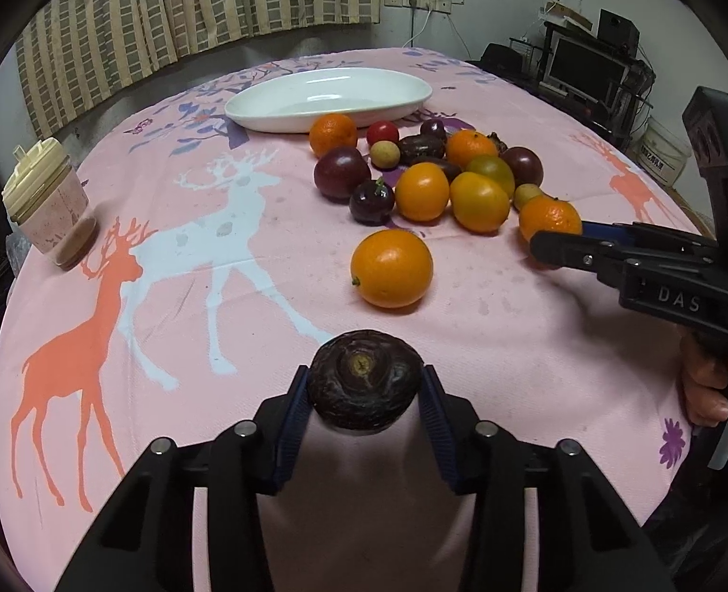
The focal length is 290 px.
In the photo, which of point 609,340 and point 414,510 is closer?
point 414,510

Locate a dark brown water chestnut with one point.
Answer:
[364,381]

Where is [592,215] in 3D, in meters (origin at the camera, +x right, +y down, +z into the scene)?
(0.207, -0.074, 0.198)

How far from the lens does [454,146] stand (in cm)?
20.8

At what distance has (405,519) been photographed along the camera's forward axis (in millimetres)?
88

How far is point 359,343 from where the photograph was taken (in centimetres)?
11.5

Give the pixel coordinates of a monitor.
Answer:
[588, 70]

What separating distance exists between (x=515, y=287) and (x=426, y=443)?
0.100 m

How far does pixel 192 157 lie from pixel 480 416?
1.144ft

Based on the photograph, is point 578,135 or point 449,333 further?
point 578,135

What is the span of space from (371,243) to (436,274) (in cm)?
4.8

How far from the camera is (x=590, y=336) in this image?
0.129 metres

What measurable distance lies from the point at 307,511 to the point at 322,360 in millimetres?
63

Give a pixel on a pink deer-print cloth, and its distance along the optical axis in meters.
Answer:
(179,298), 0.149 meters

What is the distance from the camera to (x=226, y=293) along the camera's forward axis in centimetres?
15.1

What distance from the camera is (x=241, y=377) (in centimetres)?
12.4

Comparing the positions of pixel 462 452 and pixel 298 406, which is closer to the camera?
pixel 462 452

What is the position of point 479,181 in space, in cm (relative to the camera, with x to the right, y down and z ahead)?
(7.1, -7.1, 16.1)

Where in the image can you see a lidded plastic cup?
(49,203)

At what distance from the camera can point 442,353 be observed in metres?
0.131

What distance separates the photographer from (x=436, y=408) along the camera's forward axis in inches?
3.54
